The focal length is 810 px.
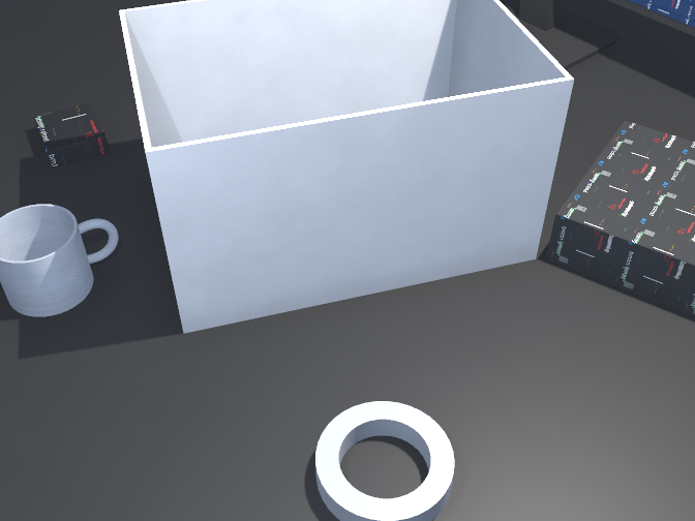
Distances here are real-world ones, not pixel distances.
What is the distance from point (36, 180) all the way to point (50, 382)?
327 millimetres

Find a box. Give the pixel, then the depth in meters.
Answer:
(656, 216), 0.833 meters

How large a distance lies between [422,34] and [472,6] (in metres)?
0.075

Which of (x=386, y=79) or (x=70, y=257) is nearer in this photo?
(x=70, y=257)

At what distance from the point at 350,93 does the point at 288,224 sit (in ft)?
0.953

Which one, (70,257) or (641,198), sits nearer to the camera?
(70,257)

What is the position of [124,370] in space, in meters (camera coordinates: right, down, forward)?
(-0.212, 0.105, 0.771)

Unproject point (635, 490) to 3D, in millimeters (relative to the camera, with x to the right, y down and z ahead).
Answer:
(237, 190, 679)

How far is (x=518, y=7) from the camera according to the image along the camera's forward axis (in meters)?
1.284

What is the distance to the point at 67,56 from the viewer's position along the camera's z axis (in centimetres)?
120.5

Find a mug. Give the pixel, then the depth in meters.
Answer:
[49, 274], 0.788 meters

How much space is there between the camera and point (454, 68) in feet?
3.228

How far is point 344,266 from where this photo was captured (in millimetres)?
806

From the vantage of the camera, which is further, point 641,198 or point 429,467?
point 641,198

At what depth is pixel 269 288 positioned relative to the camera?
2.615 feet

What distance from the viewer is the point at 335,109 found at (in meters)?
0.988

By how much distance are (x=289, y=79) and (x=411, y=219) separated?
0.861 feet

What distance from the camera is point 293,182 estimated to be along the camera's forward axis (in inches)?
28.25

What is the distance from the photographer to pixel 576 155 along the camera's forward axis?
1.017 metres
